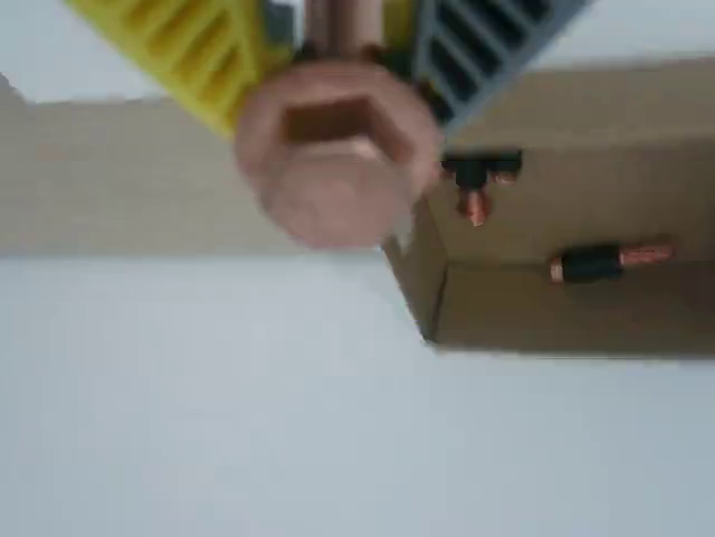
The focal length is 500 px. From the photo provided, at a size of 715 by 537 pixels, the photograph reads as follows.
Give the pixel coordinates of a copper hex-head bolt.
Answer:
(335, 152)

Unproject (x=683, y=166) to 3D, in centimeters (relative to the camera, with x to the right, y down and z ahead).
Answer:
(20.2, -6.3, 31.4)

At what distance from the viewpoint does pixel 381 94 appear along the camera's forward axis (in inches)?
2.97

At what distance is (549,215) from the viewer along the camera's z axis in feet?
1.165

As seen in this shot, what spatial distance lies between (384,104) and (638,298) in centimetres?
32.7

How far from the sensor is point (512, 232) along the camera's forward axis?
0.370m

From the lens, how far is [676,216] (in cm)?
33.6

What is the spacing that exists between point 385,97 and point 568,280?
0.319 metres

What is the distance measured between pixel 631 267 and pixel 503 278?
8.8 centimetres

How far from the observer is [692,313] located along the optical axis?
1.059 ft

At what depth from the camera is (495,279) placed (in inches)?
15.20

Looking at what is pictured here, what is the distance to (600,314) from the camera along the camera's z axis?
0.340 metres

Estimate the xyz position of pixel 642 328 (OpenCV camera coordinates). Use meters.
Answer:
(0.183, 0.038, 0.325)

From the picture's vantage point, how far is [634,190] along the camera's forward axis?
1.085 ft
